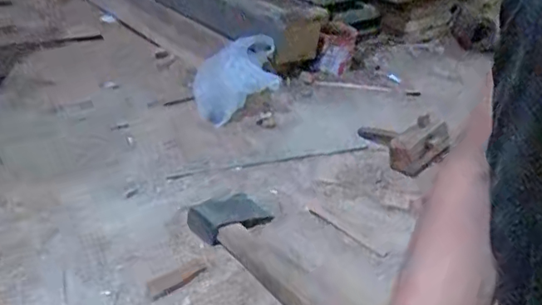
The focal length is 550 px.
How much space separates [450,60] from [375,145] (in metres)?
0.549

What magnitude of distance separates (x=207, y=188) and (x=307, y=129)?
0.946 feet

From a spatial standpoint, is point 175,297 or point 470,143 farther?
point 175,297

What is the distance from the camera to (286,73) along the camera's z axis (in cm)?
107.1

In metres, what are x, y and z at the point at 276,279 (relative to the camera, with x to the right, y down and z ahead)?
(0.007, 0.154, 0.665)

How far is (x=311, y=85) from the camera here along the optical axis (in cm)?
110.4

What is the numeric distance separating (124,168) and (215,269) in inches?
10.27

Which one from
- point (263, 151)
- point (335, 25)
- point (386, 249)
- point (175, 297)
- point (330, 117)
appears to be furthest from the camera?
point (335, 25)

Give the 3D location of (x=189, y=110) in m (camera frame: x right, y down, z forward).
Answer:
(-0.162, -0.083, 1.083)

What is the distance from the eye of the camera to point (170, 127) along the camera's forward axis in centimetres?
106.8

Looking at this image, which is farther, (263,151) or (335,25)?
(335,25)

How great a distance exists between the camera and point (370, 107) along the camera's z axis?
1.148 meters

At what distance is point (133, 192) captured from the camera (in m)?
0.806

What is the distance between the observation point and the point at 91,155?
3.203ft

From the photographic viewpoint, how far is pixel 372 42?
4.132 ft

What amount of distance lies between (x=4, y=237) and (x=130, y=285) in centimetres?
19.8

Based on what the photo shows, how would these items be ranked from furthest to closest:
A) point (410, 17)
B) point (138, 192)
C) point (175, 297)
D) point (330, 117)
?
point (410, 17) > point (330, 117) > point (138, 192) > point (175, 297)

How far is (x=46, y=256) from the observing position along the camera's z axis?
0.691 m

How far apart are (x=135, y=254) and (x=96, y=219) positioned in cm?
8.8

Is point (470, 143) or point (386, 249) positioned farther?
point (386, 249)

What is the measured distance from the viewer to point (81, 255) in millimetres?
703

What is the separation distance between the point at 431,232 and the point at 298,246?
0.345m

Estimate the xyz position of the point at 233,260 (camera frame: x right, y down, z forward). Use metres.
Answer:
(-0.047, 0.135, 0.684)
